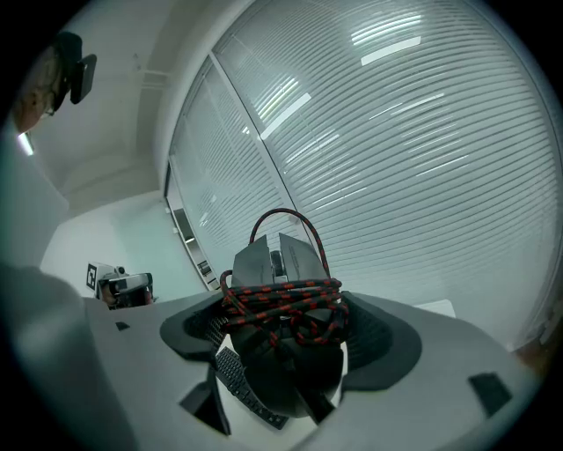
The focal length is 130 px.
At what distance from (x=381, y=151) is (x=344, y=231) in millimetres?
275

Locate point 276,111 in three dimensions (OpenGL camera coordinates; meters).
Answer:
(-0.021, 0.442, -0.426)

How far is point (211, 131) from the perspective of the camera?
0.68 meters

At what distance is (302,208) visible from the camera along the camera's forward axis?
49.1cm

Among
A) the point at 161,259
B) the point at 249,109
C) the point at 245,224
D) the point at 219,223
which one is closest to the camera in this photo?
the point at 249,109

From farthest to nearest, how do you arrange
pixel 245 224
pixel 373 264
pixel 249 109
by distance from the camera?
pixel 245 224 > pixel 249 109 > pixel 373 264

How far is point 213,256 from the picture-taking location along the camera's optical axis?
45.30 inches

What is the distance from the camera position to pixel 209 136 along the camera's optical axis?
0.69m

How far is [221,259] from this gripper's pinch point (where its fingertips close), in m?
1.10

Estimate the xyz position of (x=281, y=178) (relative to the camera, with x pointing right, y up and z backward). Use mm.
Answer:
(-4, 180, -502)

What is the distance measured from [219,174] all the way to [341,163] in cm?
68.1

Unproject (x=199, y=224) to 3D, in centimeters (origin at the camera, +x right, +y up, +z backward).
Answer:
(-77.9, 0.3, -112.9)

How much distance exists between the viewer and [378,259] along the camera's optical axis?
384 mm

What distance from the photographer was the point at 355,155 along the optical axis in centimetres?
34.2

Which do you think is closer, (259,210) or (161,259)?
(259,210)

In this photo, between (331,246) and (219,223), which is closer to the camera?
(331,246)

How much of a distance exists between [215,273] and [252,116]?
55.42 inches

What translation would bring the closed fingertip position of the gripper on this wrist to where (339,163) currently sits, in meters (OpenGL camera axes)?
(0.189, 0.245, -0.269)

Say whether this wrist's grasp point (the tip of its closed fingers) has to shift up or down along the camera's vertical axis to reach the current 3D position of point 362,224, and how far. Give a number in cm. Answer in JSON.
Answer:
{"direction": "up", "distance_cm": 5.4}

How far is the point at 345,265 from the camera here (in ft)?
1.51

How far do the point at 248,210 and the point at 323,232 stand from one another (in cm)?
39.6

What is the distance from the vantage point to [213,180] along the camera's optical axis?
0.79m

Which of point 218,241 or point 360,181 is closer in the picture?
point 360,181

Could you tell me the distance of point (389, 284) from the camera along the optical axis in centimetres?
37.2

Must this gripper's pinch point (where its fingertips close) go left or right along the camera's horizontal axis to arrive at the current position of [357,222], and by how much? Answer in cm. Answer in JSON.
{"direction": "right", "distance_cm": 25.3}

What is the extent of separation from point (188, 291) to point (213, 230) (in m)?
1.55

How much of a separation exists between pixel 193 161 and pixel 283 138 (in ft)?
2.88
